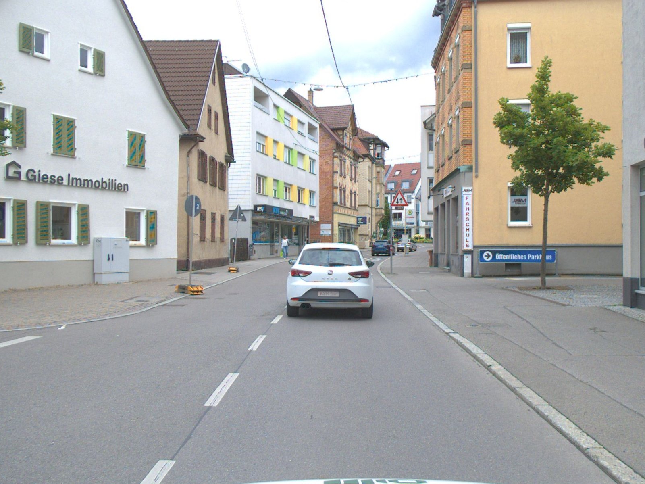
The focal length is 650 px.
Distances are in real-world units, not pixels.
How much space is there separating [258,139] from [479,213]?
2613cm

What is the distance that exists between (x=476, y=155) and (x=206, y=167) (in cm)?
1317

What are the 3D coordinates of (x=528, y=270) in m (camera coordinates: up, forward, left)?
(-1.11, 26.27, -8.38)

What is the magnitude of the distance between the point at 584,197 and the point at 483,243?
4.39 metres

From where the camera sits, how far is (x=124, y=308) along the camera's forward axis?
563 inches

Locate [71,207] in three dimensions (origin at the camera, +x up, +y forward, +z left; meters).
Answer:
(1.00, 20.10, 7.64)

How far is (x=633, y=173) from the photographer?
13.8m

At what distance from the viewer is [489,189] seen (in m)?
26.6

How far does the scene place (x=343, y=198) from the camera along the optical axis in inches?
2935

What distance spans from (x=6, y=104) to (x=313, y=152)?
46.3m

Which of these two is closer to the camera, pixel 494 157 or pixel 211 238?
pixel 494 157

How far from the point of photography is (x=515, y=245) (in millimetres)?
26326

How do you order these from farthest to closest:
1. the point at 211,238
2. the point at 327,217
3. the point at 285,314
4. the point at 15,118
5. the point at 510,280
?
1. the point at 327,217
2. the point at 211,238
3. the point at 510,280
4. the point at 15,118
5. the point at 285,314

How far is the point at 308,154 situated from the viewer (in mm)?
61905

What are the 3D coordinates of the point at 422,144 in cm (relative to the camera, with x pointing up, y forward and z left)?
(594, 4158, -640)

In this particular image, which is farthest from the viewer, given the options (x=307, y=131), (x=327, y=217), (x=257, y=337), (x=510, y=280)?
(x=327, y=217)

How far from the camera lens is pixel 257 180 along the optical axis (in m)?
49.2

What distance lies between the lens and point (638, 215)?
45.0 feet

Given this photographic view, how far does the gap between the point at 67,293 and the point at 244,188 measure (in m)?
30.4

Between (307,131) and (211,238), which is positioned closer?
(211,238)

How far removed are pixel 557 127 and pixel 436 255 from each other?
17.7 metres

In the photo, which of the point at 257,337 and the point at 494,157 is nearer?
the point at 257,337

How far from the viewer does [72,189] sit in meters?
20.1
